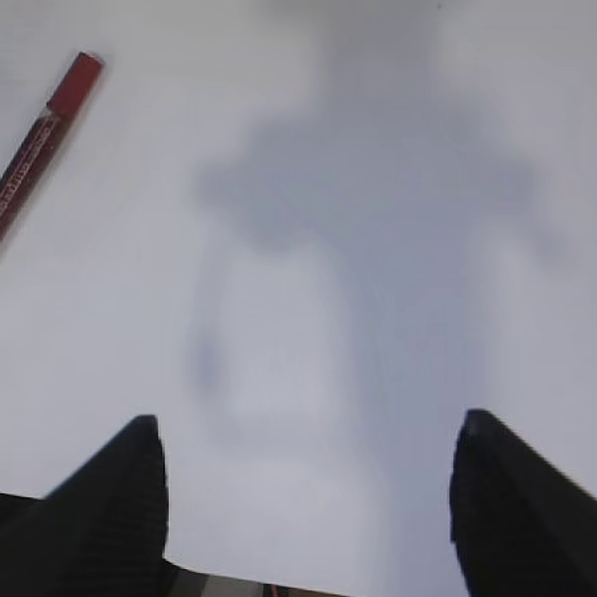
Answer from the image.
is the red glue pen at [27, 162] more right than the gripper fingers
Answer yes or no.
no
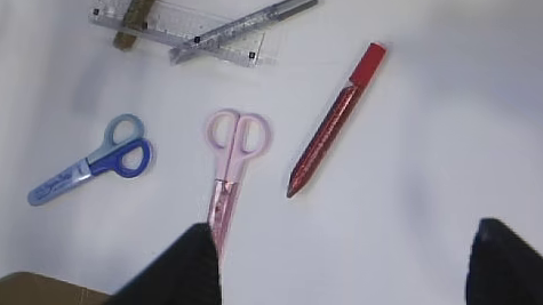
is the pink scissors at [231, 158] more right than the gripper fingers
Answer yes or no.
no
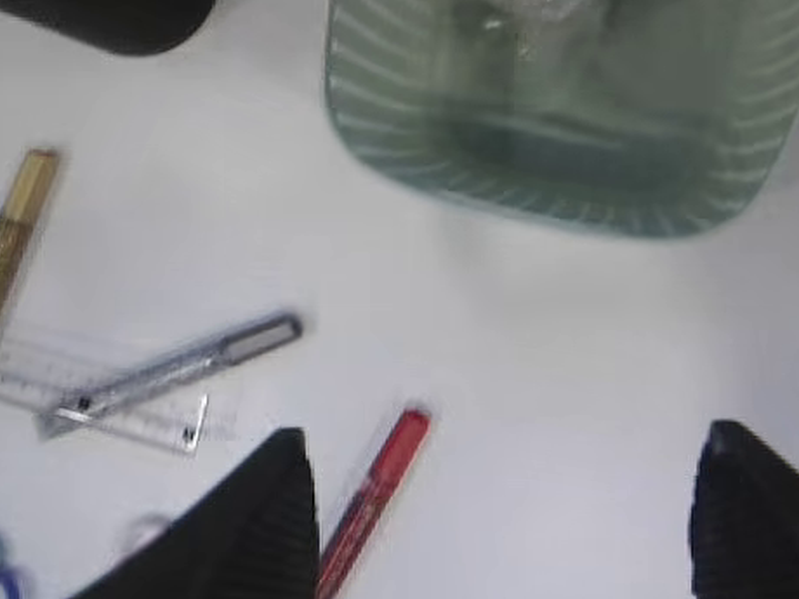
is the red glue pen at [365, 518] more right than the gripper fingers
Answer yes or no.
no
